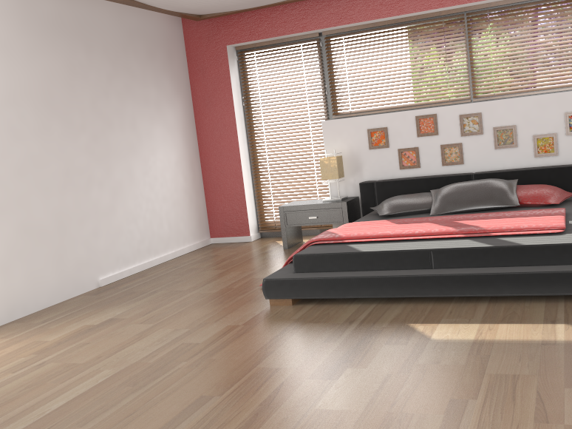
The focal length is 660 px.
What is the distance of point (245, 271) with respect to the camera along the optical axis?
5547 millimetres

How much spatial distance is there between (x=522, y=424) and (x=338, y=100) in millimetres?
4862

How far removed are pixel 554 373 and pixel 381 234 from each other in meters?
1.94

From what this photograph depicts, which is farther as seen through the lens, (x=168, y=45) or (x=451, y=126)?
(x=168, y=45)

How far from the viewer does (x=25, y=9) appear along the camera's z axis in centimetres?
508

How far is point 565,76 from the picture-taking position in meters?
5.86

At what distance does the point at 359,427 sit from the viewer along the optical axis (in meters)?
2.41

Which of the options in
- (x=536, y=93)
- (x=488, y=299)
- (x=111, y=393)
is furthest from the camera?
(x=536, y=93)

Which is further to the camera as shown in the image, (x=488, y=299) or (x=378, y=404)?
(x=488, y=299)

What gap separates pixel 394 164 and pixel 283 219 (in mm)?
1200

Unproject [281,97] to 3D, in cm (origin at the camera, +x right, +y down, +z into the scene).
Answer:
(-4, -124, 696)

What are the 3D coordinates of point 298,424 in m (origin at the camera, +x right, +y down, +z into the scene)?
(0.05, 0.80, 2.50)

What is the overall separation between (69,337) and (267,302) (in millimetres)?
1264

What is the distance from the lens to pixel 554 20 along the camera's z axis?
5.81 metres

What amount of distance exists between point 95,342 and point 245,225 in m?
3.35

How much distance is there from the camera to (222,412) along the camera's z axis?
270cm

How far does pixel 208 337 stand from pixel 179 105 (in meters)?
3.75

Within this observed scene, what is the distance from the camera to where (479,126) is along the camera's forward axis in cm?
594

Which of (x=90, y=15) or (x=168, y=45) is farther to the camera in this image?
(x=168, y=45)

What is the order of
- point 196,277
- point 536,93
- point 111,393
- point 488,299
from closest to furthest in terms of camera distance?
point 111,393
point 488,299
point 196,277
point 536,93

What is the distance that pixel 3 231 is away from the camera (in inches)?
188

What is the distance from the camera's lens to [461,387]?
264cm

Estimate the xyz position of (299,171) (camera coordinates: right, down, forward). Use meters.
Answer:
(0.15, -0.45, 7.01)
